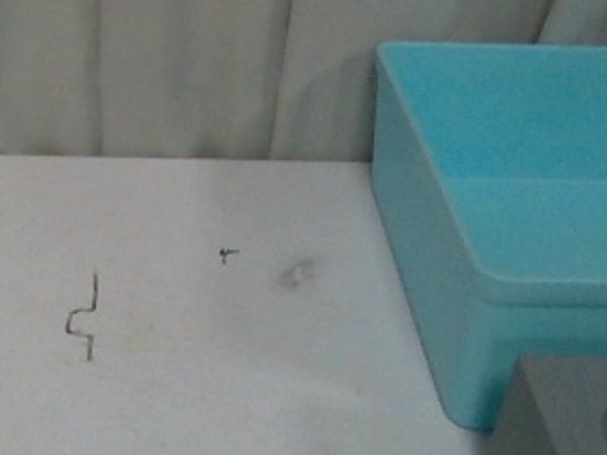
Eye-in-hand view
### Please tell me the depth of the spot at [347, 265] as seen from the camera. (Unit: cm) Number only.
52.9

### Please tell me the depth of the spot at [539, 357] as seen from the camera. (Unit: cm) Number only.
36.6

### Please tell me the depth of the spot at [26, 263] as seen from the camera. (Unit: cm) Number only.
49.8

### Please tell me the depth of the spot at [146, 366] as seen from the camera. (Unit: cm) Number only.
44.5

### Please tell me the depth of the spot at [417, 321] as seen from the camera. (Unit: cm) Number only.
48.7

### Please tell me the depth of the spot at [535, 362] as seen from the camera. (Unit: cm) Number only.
36.4

